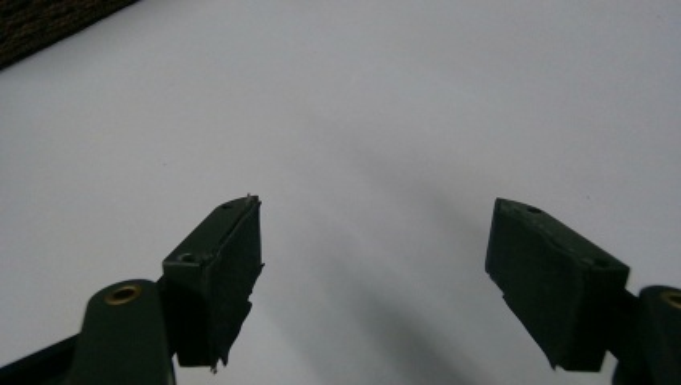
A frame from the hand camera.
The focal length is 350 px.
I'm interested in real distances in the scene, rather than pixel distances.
| point-to-point distance point column 452, row 366–point column 277, row 233 | 10 centimeters |
| distance camera to point column 150, row 18 | 30 centimeters |
| nearest pick (point column 408, row 87, point column 476, row 265) | point column 476, row 265 |
| point column 452, row 366 distance from lens | 13 centimeters |
| nearer of point column 277, row 233 and point column 105, row 32 | point column 277, row 233 |
| point column 18, row 254 z distance from camera | 19 centimeters |
| line length point column 105, row 32 to point column 18, row 254 | 20 centimeters |
